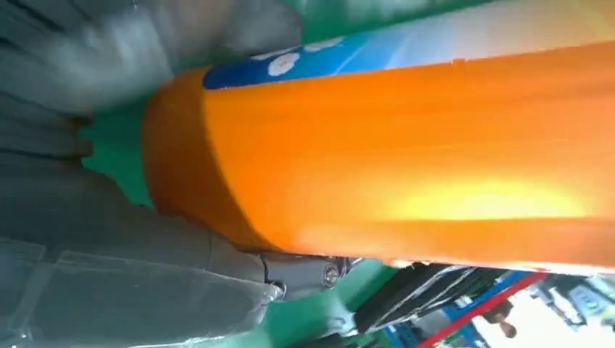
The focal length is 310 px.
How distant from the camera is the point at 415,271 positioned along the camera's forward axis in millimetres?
601

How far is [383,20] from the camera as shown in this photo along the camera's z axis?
18.4 centimetres

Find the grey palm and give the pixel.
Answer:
[109,239]
